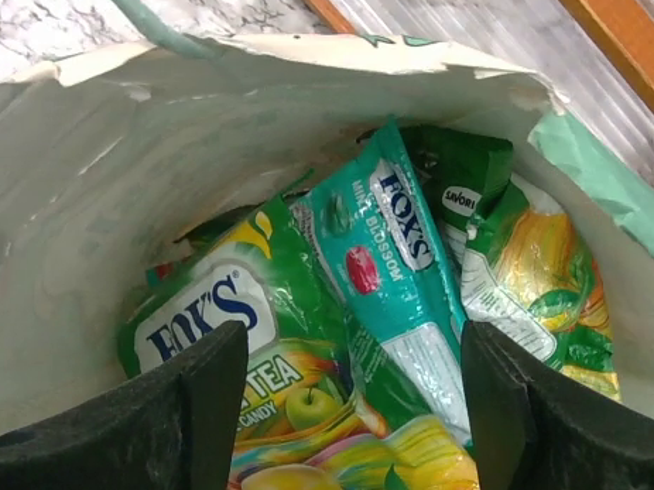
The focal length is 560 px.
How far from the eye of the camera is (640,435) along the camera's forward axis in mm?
66

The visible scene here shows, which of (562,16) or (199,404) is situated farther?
(562,16)

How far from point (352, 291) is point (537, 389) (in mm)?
125

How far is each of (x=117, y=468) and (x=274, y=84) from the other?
0.281 ft

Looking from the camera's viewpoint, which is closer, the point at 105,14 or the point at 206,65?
the point at 206,65

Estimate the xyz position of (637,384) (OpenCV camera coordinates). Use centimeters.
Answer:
(11.7, 5.3, 19.7)

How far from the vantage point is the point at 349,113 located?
19.1cm

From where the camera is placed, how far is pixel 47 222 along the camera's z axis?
158mm

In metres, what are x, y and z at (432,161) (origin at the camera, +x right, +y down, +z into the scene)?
(0.039, -0.030, 0.200)

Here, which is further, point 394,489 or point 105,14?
point 105,14

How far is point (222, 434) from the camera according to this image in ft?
0.404

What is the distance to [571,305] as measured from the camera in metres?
0.187

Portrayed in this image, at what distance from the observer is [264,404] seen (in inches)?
7.98

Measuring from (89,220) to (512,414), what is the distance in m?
0.143

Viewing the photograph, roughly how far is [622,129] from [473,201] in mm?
233

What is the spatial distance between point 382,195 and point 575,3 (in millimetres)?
99

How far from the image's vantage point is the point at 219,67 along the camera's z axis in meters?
0.113

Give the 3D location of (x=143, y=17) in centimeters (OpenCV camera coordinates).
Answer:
(-3.1, -3.9, 9.9)

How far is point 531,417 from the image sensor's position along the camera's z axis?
0.084 m

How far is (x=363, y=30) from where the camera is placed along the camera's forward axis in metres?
0.354

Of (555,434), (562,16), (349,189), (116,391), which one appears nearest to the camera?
(555,434)

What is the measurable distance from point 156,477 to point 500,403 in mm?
61

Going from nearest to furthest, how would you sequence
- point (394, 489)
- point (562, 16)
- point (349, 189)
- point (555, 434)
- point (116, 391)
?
point (555, 434)
point (116, 391)
point (394, 489)
point (349, 189)
point (562, 16)
